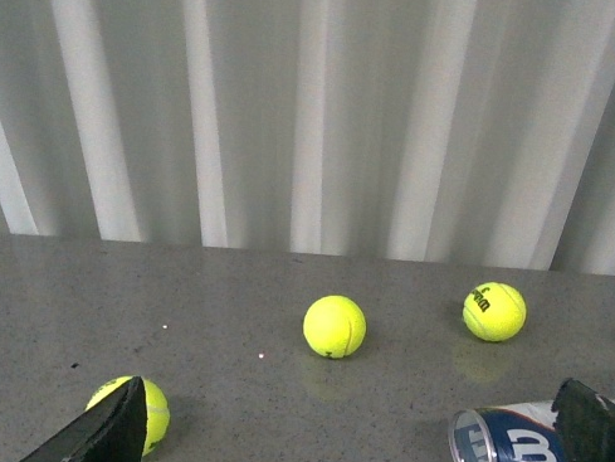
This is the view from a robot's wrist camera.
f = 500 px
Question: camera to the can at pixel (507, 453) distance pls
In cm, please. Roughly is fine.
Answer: approximately 37 cm

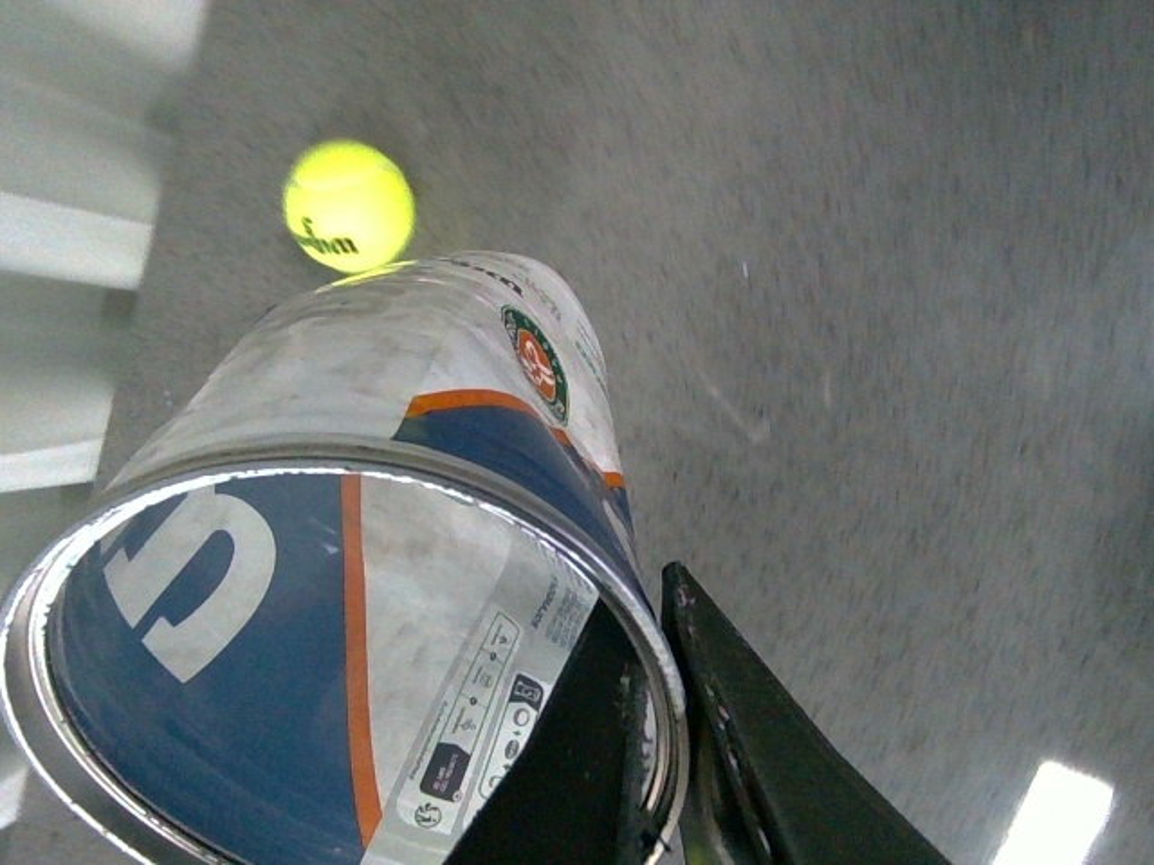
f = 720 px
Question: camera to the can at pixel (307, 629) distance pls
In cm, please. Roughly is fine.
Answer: approximately 12 cm

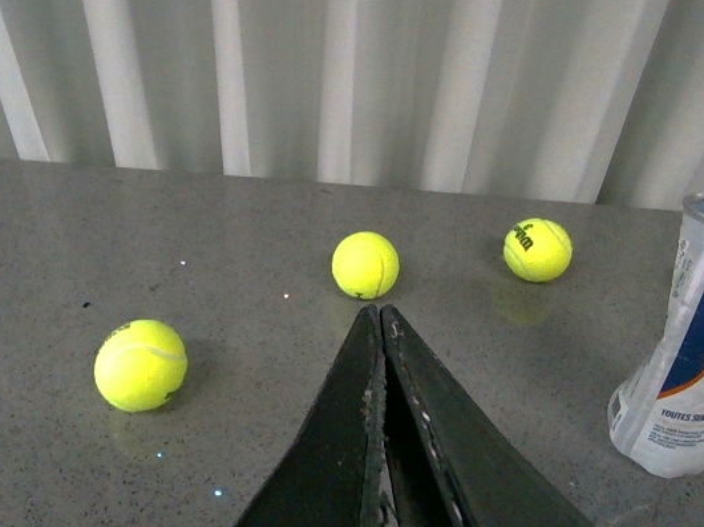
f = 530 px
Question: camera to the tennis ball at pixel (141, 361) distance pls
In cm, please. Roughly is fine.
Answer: approximately 39 cm

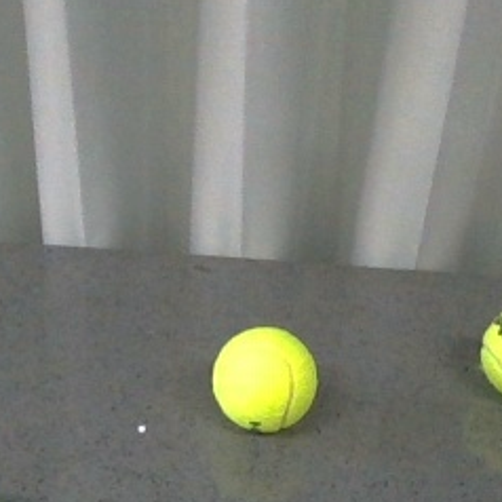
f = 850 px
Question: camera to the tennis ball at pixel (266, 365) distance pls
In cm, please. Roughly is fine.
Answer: approximately 52 cm

